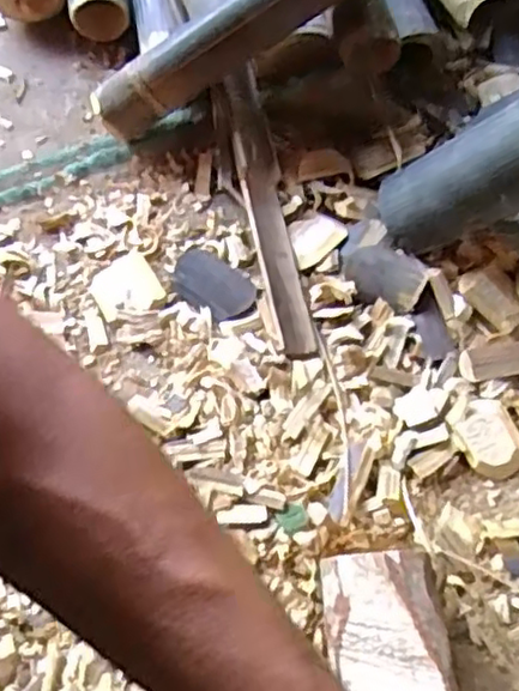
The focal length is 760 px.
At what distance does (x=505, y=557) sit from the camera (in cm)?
54.7

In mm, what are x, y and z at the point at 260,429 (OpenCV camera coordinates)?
(0, 57, 564)

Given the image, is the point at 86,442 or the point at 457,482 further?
the point at 457,482

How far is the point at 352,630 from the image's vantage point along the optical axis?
472mm

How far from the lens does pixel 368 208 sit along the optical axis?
2.093 feet

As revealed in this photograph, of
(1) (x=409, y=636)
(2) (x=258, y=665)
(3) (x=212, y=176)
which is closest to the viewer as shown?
(2) (x=258, y=665)

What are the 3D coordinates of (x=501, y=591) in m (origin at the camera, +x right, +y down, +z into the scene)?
(0.156, 0.156, 0.538)

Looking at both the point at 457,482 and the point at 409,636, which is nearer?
the point at 409,636

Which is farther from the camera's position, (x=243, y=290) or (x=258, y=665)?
(x=243, y=290)

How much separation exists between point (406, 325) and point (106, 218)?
0.853 feet

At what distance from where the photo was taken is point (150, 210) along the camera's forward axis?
63.6cm

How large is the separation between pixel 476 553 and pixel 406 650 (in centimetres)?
10.4

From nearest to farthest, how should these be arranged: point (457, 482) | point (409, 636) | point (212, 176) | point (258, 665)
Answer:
point (258, 665) → point (409, 636) → point (457, 482) → point (212, 176)

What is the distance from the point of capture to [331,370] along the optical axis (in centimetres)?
58.6

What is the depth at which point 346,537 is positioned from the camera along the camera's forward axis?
0.538 m

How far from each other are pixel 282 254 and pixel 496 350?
177 mm

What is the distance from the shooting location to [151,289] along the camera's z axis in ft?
1.989

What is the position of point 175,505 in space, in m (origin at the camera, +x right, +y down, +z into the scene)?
(-0.031, 0.056, 0.284)

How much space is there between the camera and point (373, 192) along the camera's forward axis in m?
0.643

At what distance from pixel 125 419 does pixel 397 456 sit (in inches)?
12.03

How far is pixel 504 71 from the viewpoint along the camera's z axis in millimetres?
701

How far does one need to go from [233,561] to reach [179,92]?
44.9 cm

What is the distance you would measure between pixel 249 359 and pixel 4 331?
1.015ft
